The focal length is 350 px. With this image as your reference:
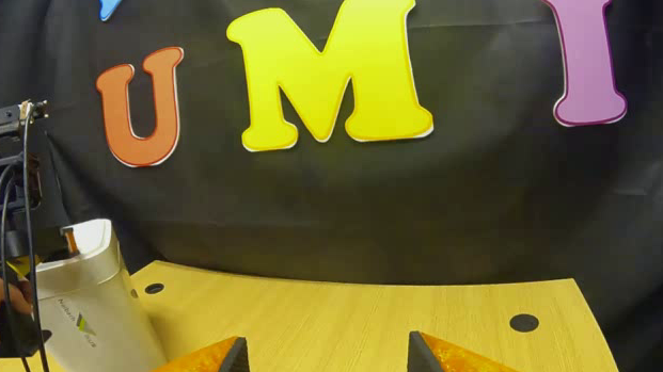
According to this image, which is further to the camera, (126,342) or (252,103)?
(252,103)

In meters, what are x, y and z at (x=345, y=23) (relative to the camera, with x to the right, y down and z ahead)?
(0.024, -0.309, 0.513)

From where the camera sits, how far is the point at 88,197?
847 millimetres

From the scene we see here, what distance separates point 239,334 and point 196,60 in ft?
2.048

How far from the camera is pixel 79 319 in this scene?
1.140 ft

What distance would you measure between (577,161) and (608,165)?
0.070 meters

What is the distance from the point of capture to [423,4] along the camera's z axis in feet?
1.540

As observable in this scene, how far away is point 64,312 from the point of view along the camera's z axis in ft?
1.090

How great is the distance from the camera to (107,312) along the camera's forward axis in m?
0.378

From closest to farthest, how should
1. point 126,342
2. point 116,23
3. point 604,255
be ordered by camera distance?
1. point 126,342
2. point 604,255
3. point 116,23

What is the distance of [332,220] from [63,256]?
472mm

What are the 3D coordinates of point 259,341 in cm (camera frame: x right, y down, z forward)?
(-12.9, 32.0, 54.9)

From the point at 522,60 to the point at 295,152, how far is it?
1.418 ft

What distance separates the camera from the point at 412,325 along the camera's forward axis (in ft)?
1.813

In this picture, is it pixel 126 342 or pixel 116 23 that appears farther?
pixel 116 23

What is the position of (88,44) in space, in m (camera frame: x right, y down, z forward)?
(-0.701, -0.468, 0.713)

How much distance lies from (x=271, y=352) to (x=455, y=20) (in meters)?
0.700

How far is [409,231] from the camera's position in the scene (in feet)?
2.011

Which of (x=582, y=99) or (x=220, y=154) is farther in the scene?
(x=220, y=154)

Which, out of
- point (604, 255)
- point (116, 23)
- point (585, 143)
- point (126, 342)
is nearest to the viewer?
point (126, 342)

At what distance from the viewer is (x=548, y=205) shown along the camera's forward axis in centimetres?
51.4

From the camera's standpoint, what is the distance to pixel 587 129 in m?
0.439

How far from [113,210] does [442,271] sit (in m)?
0.865
